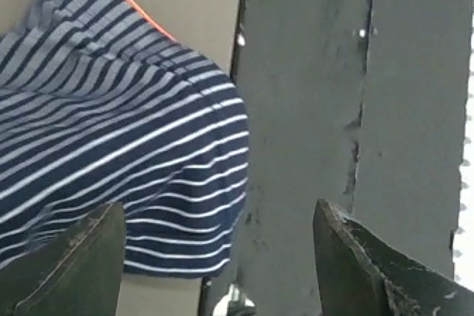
> How far sideways must you move the gripper to be aligned with the striped cloth located at (x=72, y=113)? Roughly is fine.
Left by 5 centimetres.
